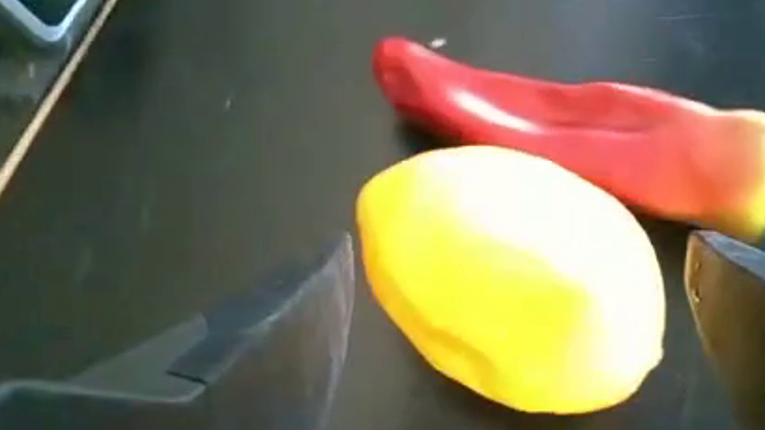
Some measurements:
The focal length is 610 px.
Q: Is the long red chili pepper still farther away than 3.9cm along the line the tool tip is pointing?
A: Yes.
Q: How far is the yellow oval lemon from where the fingertips are in cm?
A: 2.0
Q: How far should the hand move laterally to line up with the long red chili pepper in cm?
A: right by 2.7
Q: I'd like to know the vertical offset, gripper frame, from my fingers' line to the long red chili pepper. Use cm.
A: up by 0.2
